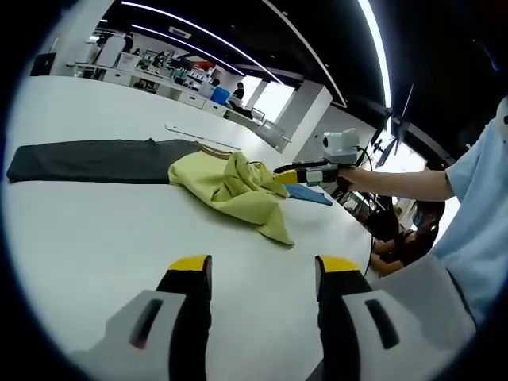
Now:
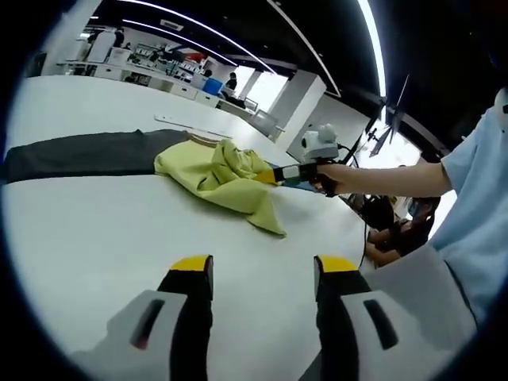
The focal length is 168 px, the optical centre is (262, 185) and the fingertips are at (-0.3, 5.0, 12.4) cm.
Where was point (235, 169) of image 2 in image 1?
[247, 181]
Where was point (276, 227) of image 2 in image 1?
[286, 238]
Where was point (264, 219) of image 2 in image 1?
[274, 230]
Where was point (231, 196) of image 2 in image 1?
[243, 208]
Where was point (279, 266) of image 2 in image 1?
[287, 274]
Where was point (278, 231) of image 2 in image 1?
[287, 241]
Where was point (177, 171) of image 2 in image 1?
[191, 181]
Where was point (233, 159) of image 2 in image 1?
[245, 171]
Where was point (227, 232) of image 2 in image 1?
[239, 242]
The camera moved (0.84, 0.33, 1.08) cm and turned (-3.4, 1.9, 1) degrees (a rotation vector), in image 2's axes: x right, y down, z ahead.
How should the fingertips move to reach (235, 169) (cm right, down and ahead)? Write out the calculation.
Match in image 1: (247, 181)
Lens distortion: small
Without the rotation = (247, 181) rotated by (3.4, -1.9, -1) degrees = (241, 171)
Shift in x = 241 - 235 = 6 px, too small to triangulate
Estimated depth ~ 27.2 cm
Right of the camera = (x - centre x) * depth / focal length = (235 - 262) * 27.2 / 168 = -4.4 cm
Down from the camera = (y - centre y) * depth / focal length = (169 - 185) * 27.2 / 168 = -2.6 cm
Offset = (right, down, depth) - fingertips = (-4.4, -2.6, 27.2) - (-0.3, 5.0, 12.4) = (-4.1, -7.6, 14.8) cm
Between the fingers? no
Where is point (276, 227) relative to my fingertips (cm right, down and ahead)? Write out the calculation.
Match in image 1: (286, 238)
Lens distortion: small
Without the rotation = (286, 238) rotated by (3.4, -1.9, -1) degrees = (281, 227)
Shift in x = 281 - 276 = 5 px, too small to triangulate
Estimated depth ~ 24.2 cm
Right of the camera ~ 2.2 cm
Down from the camera ~ 6.2 cm
Offset = (right, down, depth) - fingertips = (2.2, 6.2, 24.2) - (-0.3, 5.0, 12.4) = (2.5, 1.2, 11.8) cm
Between the fingers? no
